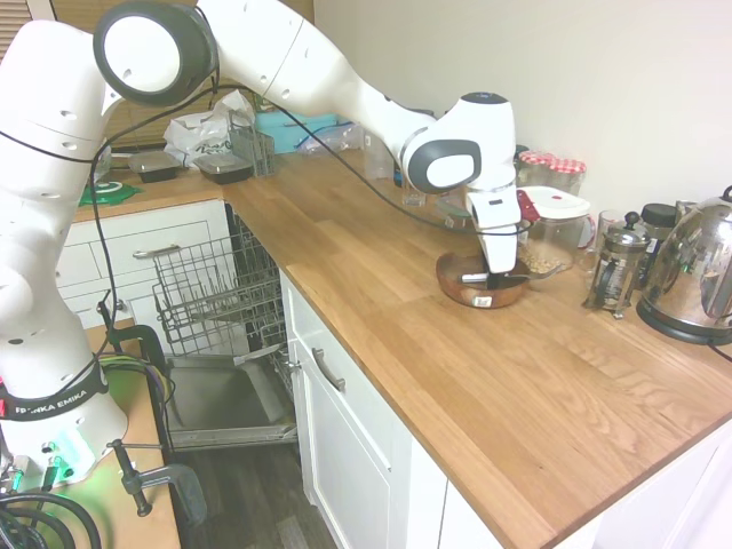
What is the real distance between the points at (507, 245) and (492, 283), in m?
0.14
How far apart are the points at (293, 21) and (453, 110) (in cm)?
25.1
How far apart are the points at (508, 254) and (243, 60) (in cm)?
45.3
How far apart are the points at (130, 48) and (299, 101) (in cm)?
19.3
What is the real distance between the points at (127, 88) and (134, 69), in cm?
2.3
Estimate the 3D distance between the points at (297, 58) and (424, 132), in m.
0.21
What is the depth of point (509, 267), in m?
0.69
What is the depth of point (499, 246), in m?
0.68
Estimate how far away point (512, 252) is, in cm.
67.9
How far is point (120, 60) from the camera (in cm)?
43.5
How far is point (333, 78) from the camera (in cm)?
55.7
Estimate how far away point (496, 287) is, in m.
0.81
